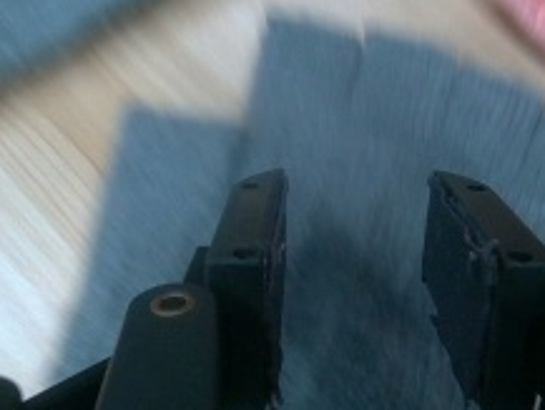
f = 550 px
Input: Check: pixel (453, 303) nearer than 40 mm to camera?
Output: No.
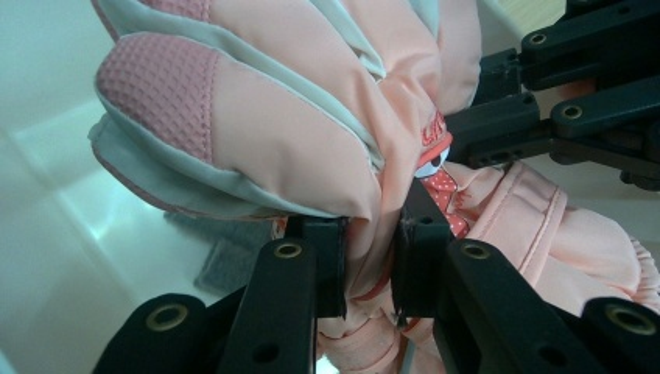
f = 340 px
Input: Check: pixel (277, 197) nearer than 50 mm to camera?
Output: No.
